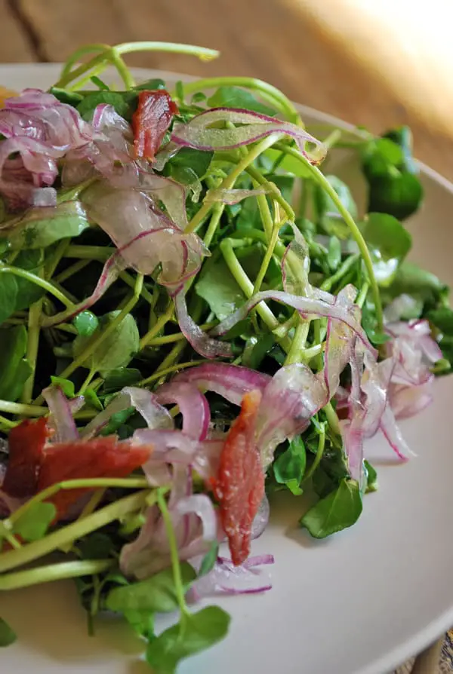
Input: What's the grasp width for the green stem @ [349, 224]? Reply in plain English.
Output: Maybe 2 mm.
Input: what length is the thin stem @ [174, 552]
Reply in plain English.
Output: Approximately 31 mm.
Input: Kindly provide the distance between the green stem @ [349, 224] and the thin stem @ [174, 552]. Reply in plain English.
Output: That's roughly 127 mm.
